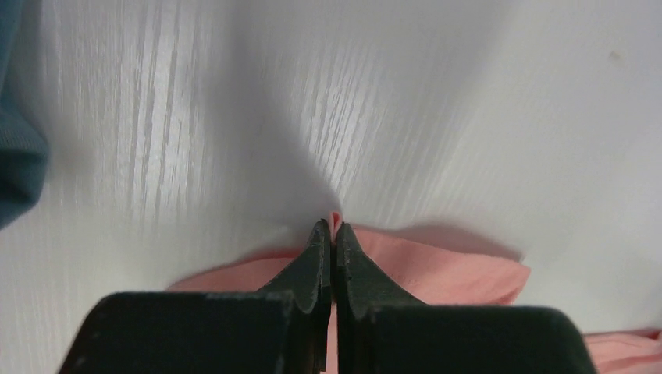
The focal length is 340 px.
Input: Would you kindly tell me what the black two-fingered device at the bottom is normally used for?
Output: Gripping and picking up objects
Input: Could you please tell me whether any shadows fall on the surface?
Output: Yes, there are soft shadows on the surface.
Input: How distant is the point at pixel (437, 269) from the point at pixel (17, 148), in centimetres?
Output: approximately 17.8 centimeters
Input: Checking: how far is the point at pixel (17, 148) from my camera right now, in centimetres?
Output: approximately 10.1 centimeters
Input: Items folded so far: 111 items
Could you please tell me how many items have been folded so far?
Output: So far, 111 items have been folded.
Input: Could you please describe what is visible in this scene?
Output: A black two-fingered gripper reaches in from the bottom of the view over a pale, plain surface. Salmon-pink fabric lies beneath and around its fingertips, with more at the lower right. A dark teal item that looks like fabric is partly visible at the left edge.
